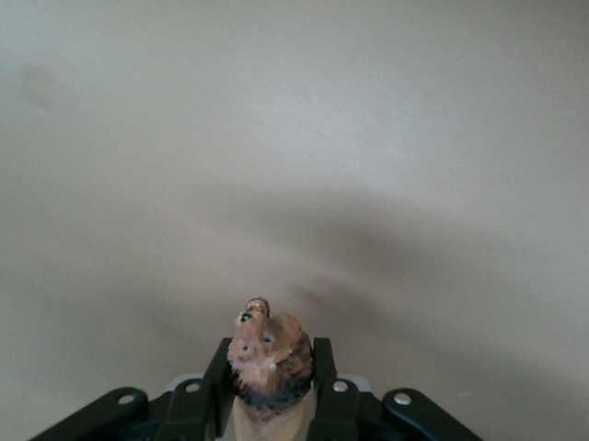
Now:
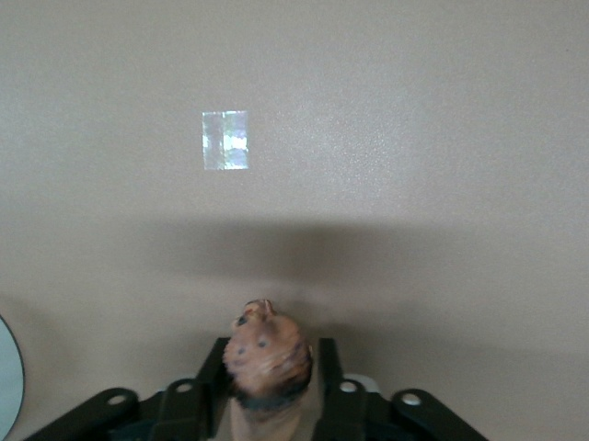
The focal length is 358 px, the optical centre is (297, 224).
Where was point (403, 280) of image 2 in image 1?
[127, 208]
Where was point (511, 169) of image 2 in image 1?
[202, 153]
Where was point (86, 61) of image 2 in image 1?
out of view
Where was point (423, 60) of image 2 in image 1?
[161, 67]
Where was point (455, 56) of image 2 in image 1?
[181, 69]
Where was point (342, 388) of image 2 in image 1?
on the gripper
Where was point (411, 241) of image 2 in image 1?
[135, 184]
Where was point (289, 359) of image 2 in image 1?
moved
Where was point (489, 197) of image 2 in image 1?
[186, 168]
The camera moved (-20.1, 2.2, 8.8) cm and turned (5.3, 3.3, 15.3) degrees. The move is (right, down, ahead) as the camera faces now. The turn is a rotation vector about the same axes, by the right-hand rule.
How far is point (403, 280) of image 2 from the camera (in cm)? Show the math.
In image 1: (127, 208)
Lens distortion: small
With the camera's turn undone = (127, 208) rotated by (-5.3, -3.3, -15.3) degrees = (106, 291)
Parallax in x = 106 - 403 = -297 px
Pixels from centre = 106 - 297 = -191 px
Depth = (focal length × move right - pixels from centre × move ahead) / parallax = (358 × (-20.1) - (-191) × 8.8) / (-297) = (-7195.8 - (-1680.8)) / (-297) = -5515 / (-297) = 18.6 cm
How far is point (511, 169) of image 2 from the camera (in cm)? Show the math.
In image 1: (202, 153)
Lens distortion: small
With the camera's turn undone = (202, 153) rotated by (-5.3, -3.3, -15.3) degrees = (170, 216)
Parallax in x = 170 - 511 = -341 px
Pixels from centre = 170 - 297 = -127 px
Depth = (focal length × move right - pixels from centre × move ahead) / parallax = (358 × (-20.1) - (-127) × 8.8) / (-341) = (-7195.8 - (-1117.6)) / (-341) = -6078.2 / (-341) = 17.8 cm
